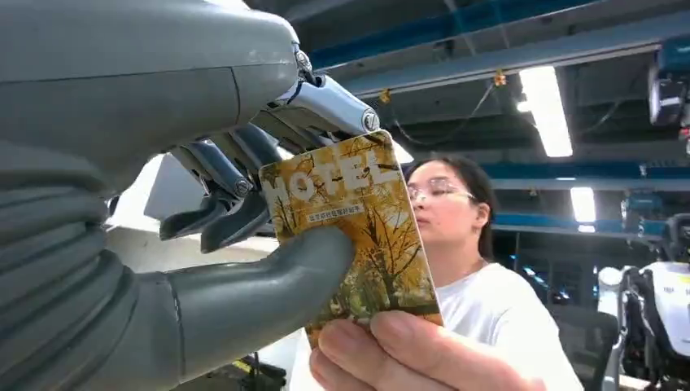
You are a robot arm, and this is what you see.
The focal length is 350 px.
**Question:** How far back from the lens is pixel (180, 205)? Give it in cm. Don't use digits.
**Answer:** sixty-seven centimetres

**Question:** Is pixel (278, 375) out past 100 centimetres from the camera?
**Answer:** no

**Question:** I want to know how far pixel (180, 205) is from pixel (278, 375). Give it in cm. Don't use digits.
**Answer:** thirty-seven centimetres

